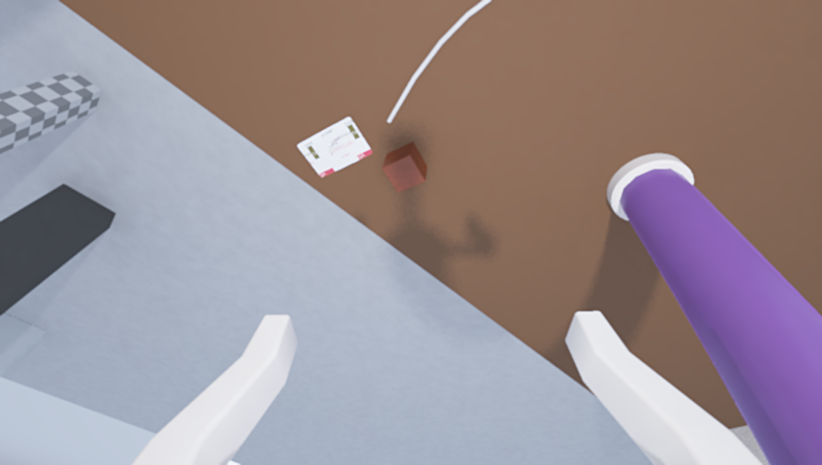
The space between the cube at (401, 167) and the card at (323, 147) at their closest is 1.9 cm.
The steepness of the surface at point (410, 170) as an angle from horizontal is 1°.
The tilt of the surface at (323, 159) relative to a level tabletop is 0°.
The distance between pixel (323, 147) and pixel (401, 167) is 11.6 cm.
